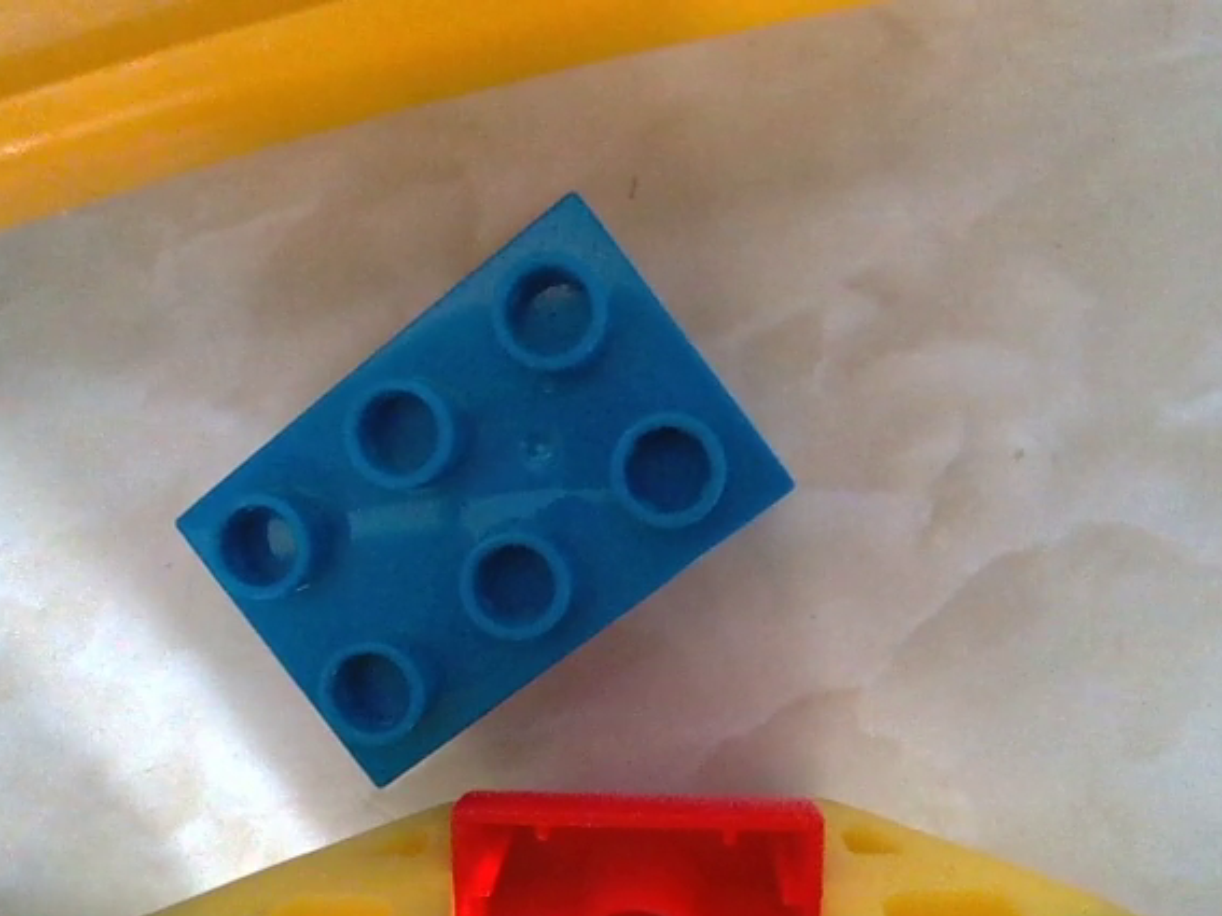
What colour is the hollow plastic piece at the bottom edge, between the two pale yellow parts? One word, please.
Red
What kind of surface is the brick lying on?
A pale, wrinkled, paper-like surface
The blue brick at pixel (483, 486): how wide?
Approx. 0.03 metres.
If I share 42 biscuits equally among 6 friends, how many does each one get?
Each friend gets 7 biscuits.
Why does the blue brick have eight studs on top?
It has six studs, not eight.
